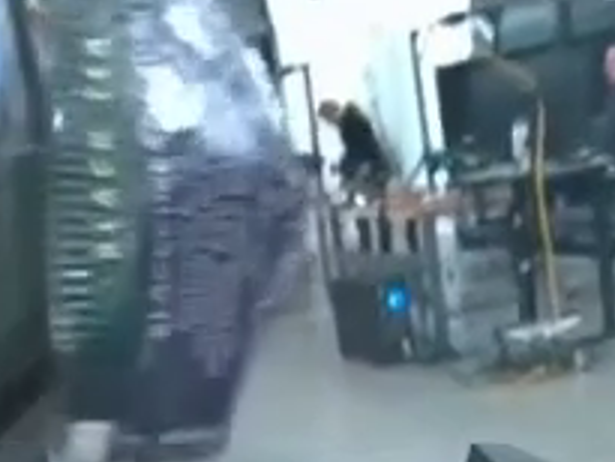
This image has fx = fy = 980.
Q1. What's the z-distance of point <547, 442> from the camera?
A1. 388.1cm

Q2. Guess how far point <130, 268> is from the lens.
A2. 13.8cm

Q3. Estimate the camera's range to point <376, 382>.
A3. 511.6cm

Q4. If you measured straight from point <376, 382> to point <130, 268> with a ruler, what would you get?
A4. 505.3cm

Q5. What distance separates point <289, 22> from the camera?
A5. 558.8cm

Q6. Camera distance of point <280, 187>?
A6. 14.8cm

